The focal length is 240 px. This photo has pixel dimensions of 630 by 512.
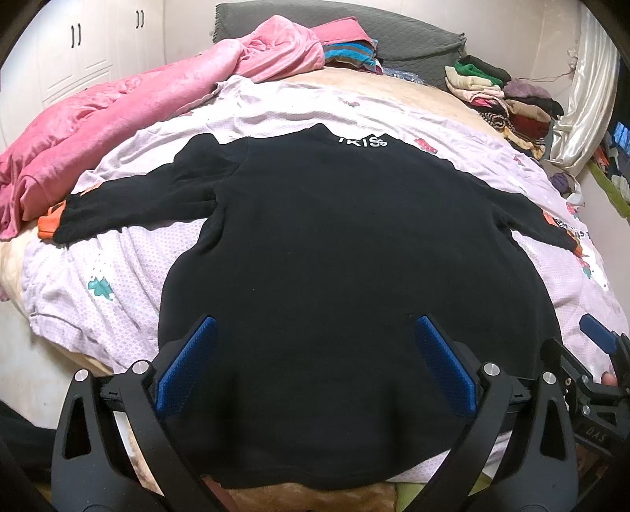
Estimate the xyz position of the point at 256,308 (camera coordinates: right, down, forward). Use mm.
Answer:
(-42, 42, 169)

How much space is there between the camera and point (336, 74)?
106.7 cm

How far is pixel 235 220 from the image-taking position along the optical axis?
224 mm

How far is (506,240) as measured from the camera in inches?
10.53

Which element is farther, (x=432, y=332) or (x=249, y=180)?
(x=249, y=180)

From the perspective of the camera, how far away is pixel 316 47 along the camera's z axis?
1.10 meters

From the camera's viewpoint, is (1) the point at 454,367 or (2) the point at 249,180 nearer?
(1) the point at 454,367

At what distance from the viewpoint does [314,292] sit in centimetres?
18.6

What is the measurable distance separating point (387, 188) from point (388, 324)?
182mm

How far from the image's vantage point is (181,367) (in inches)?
2.93

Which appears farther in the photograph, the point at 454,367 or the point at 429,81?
the point at 429,81

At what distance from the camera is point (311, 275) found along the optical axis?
19.6 centimetres

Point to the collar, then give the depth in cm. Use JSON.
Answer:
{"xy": [362, 141], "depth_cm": 37.4}

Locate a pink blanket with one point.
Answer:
(99, 130)

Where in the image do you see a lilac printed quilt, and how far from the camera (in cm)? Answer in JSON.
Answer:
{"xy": [130, 252], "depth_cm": 17.9}

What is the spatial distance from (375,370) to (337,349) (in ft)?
0.10

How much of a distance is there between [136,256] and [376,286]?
219 millimetres

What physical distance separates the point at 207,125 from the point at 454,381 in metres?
0.49

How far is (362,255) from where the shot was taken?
21.9 cm

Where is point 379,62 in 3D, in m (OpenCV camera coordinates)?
(0.531, -1.541, 1.482)
